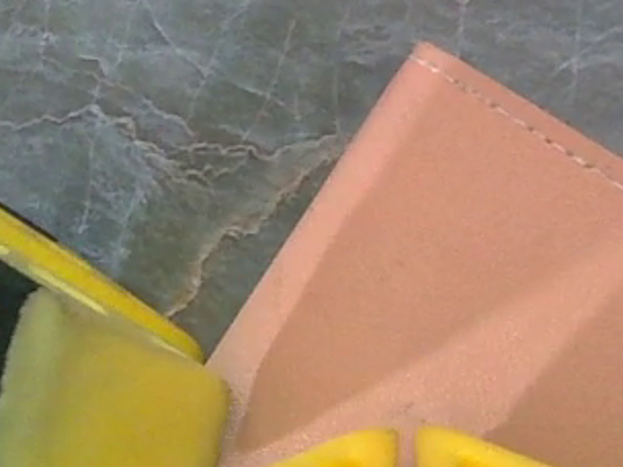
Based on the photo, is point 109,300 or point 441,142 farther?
point 109,300

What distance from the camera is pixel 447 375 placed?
0.334 ft

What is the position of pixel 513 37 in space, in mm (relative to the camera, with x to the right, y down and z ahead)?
(32, -31, 121)

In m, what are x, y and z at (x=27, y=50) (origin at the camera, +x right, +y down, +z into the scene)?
(-0.059, -0.038, 0.172)

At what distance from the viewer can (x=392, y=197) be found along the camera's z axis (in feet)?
0.359

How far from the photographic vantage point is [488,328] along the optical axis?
99mm

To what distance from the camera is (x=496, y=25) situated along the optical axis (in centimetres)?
12.3

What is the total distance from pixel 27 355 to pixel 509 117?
0.065m

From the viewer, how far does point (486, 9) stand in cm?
12.4

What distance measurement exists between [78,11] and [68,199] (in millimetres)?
40

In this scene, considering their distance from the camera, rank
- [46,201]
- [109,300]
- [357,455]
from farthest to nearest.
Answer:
[46,201] > [109,300] > [357,455]

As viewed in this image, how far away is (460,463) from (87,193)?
0.099 m

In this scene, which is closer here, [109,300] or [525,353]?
[525,353]

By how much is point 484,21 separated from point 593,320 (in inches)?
2.15

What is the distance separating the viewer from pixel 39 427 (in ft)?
0.277

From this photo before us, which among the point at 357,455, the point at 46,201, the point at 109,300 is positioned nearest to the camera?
the point at 357,455

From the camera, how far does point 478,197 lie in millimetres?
103

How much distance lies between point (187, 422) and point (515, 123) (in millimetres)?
58

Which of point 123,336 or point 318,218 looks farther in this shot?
point 318,218

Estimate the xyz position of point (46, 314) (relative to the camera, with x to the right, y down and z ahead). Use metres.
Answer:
(-0.026, 0.008, 0.084)

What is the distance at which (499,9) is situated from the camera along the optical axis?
0.405ft

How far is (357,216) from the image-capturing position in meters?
0.112
